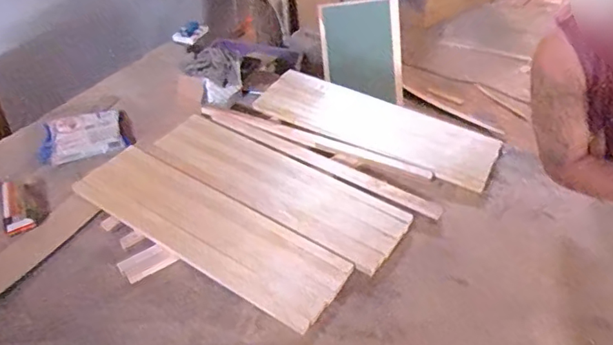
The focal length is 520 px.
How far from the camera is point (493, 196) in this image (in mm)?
1099

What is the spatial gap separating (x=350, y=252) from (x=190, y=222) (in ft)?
1.055

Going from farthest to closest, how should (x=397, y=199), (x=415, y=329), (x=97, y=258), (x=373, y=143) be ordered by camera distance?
(x=373, y=143), (x=397, y=199), (x=97, y=258), (x=415, y=329)

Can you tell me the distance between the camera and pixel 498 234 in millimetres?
1030

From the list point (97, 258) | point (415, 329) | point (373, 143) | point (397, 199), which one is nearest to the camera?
point (415, 329)

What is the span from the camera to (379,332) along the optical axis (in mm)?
866

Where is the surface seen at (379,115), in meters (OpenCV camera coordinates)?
(0.181, -0.141, 1.294)

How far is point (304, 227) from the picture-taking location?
1021 millimetres

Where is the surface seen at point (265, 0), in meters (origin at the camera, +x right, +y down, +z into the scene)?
(-0.180, -0.757, 2.279)

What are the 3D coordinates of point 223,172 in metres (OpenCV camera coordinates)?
(-0.178, -0.001, 1.112)

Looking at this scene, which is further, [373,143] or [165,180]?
[373,143]

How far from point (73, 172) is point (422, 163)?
774mm

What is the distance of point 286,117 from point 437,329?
2.043ft

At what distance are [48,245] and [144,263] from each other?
200 mm

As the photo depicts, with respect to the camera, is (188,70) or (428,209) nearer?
(428,209)

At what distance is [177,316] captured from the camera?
2.957 feet

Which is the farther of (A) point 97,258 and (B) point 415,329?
(A) point 97,258

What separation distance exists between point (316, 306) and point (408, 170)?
1.310 feet

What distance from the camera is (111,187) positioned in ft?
3.530

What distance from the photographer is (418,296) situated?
3.025 ft

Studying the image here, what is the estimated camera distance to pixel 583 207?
1.023 metres

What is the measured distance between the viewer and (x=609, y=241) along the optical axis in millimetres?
980

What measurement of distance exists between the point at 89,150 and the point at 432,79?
72.03 inches
